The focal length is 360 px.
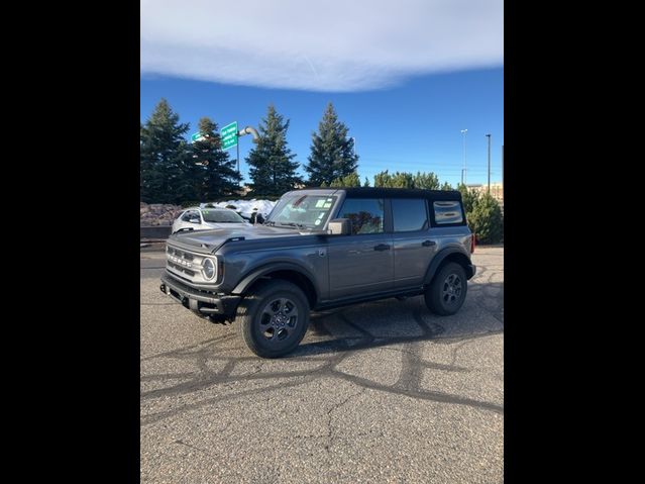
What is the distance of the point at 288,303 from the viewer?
4026 millimetres

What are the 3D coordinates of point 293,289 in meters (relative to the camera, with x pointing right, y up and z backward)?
(-0.33, -0.53, -4.01)

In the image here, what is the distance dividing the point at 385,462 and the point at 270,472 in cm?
71

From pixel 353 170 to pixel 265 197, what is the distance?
21.4 ft

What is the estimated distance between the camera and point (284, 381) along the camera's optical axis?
3.42 metres

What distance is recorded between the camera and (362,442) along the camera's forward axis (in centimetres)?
247

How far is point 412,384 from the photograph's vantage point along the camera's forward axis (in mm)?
3349

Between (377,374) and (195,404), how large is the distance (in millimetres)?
1690

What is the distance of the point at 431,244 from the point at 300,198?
206 cm

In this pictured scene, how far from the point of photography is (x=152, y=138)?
26.3 meters

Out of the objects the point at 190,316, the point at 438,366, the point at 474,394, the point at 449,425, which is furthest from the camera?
the point at 190,316

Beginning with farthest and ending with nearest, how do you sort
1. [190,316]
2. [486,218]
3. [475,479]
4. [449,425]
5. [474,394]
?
[486,218] > [190,316] > [474,394] > [449,425] > [475,479]

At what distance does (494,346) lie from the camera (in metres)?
4.42

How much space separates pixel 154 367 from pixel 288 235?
1960 millimetres

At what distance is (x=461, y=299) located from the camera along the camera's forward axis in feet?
19.0

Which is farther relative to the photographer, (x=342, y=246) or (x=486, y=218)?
(x=486, y=218)

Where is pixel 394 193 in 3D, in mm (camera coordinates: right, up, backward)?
(1027, 694, -5170)

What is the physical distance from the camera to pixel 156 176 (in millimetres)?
24757

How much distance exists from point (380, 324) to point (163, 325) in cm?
309

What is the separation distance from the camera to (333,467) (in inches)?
87.0

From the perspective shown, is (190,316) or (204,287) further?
(190,316)

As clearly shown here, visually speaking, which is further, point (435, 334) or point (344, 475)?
point (435, 334)

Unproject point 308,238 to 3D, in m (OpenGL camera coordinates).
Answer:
(-0.17, 0.04, -4.22)
